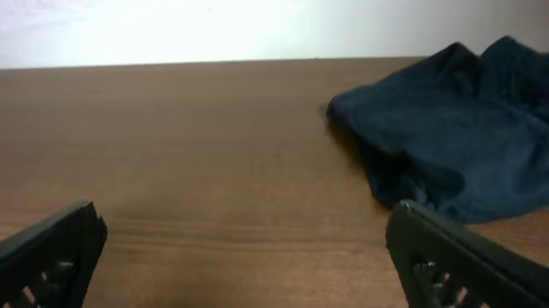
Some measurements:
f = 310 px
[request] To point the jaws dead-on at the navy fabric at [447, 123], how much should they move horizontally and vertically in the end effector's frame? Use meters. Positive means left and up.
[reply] [-0.20, -0.04]
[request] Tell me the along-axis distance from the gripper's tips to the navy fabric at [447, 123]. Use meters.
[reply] 0.21
